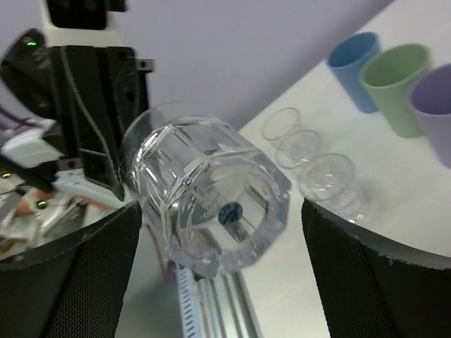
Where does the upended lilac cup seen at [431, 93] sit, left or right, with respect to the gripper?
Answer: right
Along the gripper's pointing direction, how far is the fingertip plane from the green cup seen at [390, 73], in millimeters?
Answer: 310
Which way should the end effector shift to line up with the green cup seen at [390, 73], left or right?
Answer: right
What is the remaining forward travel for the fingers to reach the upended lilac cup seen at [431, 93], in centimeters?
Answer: 22.0
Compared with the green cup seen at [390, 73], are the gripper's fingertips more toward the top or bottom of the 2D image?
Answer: bottom
